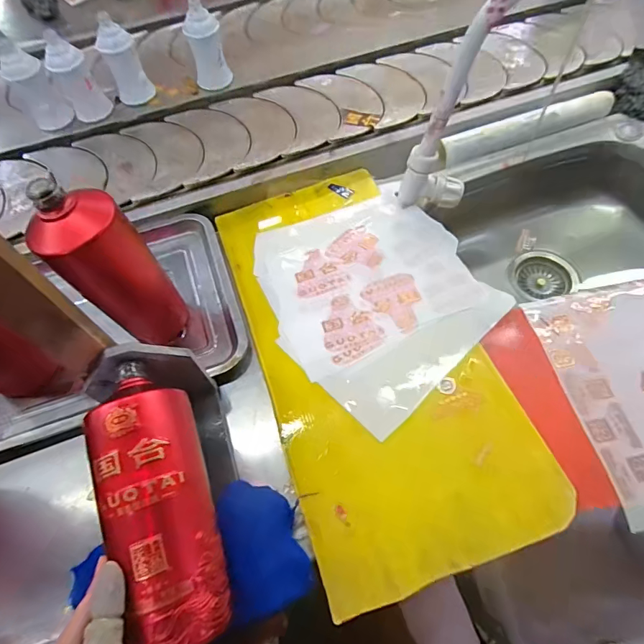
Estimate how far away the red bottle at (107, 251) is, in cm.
41.5
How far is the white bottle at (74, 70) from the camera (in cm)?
65.7
